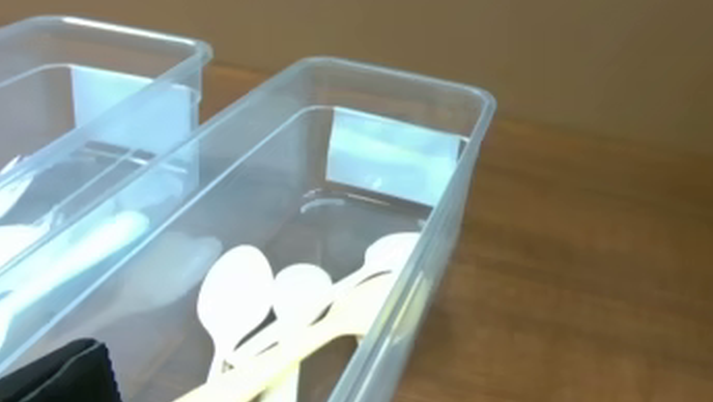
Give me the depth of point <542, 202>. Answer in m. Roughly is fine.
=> About 0.49 metres
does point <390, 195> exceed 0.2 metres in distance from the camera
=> Yep
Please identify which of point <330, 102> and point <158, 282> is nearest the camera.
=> Point <158, 282>
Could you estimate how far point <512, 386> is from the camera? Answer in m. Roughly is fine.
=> About 0.34 metres
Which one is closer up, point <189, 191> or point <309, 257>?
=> Point <189, 191>
